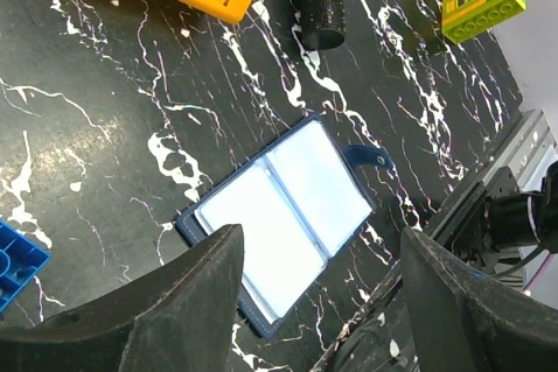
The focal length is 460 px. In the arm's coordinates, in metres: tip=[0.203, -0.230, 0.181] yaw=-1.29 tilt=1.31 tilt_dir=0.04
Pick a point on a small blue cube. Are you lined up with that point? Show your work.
Small blue cube: at (1, 259)
Where the gripper would land, going straight down: (128, 282)
Offset right in the image ≈ -0.069 m
Offset up in the image ≈ -0.001 m
Image right, in the arm's axes = (cos(yaw), sin(yaw)) = (cos(-1.29), sin(-1.29)) = (0.277, -0.961)
Image up, in the arm's axes = (-sin(yaw), cos(yaw)) = (0.961, 0.277)
Move = offset right × image right + offset up × image up = -0.069 × (0.277, -0.961) + (-0.001) × (0.961, 0.277) = (-0.020, 0.066) m
Target = tip + move = (0.203, -0.230) + (-0.020, 0.066) = (0.183, -0.164) m
Length of the move = √((-0.020)² + 0.066²) = 0.069 m
Lined up (within 0.02 m)? 0.069 ≥ 0.02, so no
